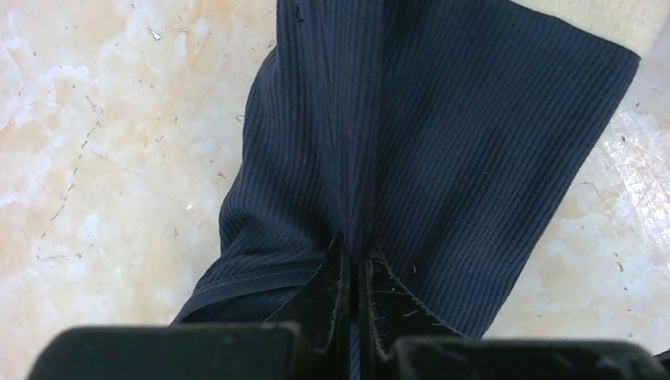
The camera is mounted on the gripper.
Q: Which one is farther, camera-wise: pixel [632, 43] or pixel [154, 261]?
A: pixel [154, 261]
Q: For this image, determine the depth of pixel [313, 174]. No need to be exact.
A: approximately 147 millimeters
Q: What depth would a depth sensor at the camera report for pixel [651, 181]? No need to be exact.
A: approximately 128 millimeters
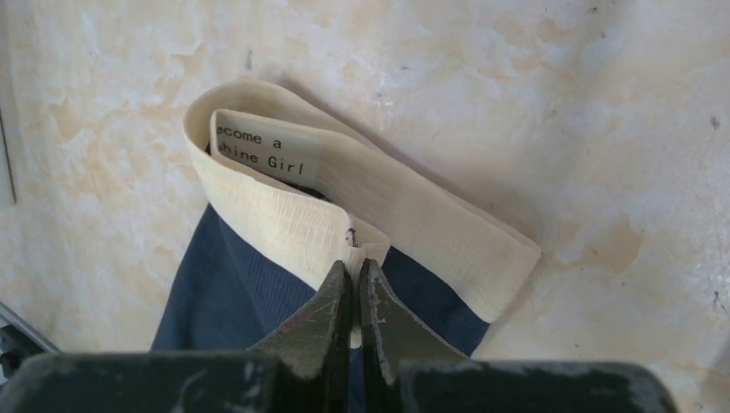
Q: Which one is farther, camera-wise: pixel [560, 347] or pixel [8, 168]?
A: pixel [8, 168]
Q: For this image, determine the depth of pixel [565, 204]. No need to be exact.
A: approximately 151 millimeters
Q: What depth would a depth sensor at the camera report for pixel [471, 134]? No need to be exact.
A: approximately 163 millimeters
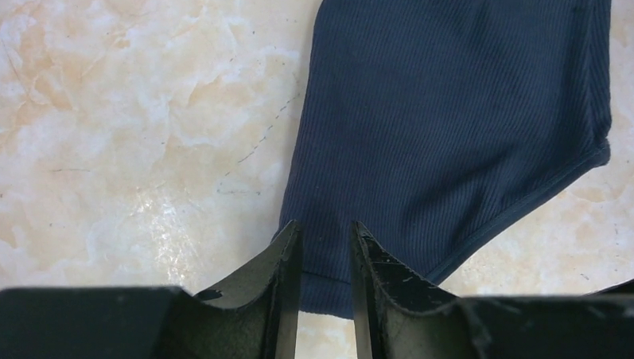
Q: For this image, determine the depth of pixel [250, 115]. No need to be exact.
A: approximately 184 millimeters
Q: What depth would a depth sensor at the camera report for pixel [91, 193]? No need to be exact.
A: approximately 184 millimeters
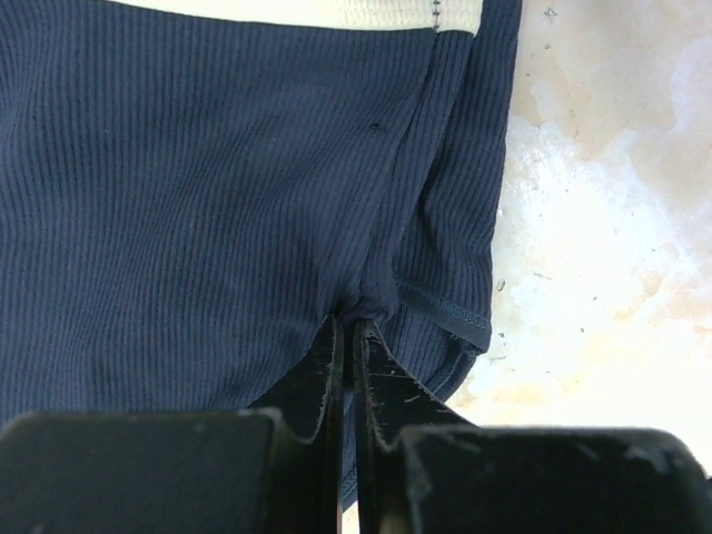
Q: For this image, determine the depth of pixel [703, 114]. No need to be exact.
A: approximately 136 millimeters
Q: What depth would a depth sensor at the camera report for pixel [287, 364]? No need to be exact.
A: approximately 155 millimeters
